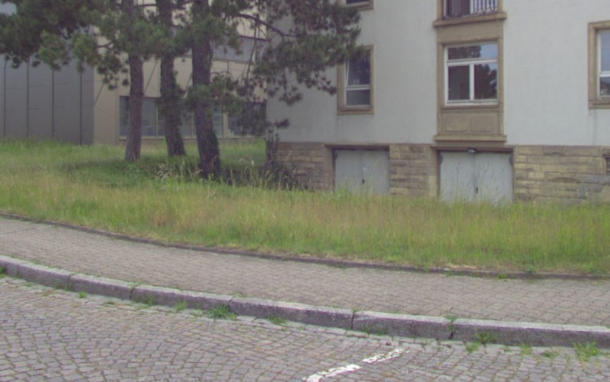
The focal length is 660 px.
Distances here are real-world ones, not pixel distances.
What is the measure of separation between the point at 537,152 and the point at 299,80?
7.05 meters

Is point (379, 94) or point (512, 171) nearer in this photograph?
point (512, 171)

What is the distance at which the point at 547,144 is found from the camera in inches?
725

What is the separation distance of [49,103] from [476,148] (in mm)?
24614

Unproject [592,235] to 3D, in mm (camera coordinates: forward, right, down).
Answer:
(7972, 3423, 504)

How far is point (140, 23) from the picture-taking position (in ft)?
50.2

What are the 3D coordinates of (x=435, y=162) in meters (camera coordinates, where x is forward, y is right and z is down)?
(20.89, 4.15, -0.89)

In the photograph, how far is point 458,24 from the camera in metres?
19.6

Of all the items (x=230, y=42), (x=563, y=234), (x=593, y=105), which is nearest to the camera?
(x=563, y=234)

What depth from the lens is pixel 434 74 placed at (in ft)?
67.0

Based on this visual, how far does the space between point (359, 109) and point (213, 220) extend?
1434 centimetres

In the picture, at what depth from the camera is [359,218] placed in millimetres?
9219

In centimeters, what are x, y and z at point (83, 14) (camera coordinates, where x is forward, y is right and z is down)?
(1569, -541, -421)

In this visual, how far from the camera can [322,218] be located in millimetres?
8600

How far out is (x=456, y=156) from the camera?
67.5 feet

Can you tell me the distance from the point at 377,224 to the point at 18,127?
34.2 m

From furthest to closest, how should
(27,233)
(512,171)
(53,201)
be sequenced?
(512,171)
(53,201)
(27,233)

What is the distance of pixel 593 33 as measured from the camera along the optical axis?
17.4 meters

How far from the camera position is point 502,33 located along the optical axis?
18910 millimetres

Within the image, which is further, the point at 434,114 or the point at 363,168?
the point at 363,168

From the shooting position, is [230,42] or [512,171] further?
[512,171]

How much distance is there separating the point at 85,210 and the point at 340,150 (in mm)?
13957

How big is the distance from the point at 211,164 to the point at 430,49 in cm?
805
